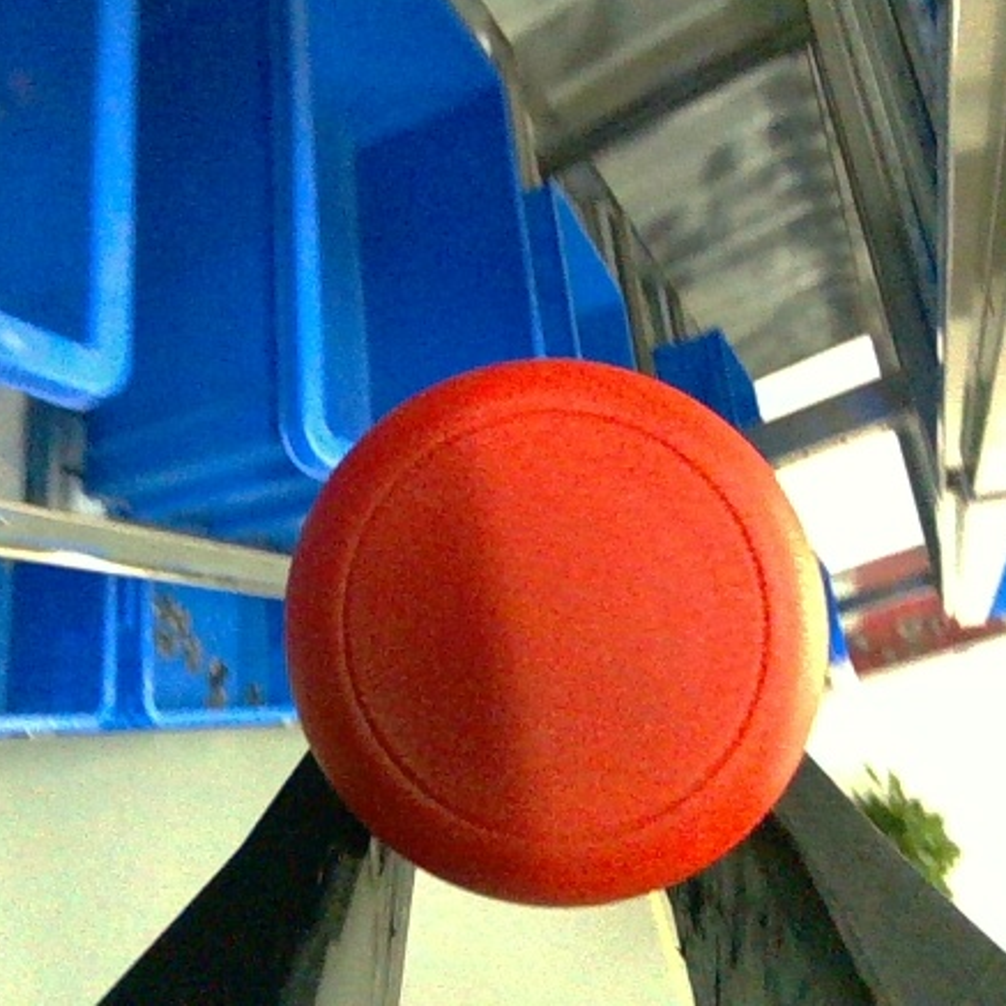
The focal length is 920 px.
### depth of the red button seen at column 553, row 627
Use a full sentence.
The red button seen at column 553, row 627 has a depth from the camera of 6.4 centimetres.

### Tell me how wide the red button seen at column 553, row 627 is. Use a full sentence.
The breadth of the red button seen at column 553, row 627 is about 3.8 centimetres.

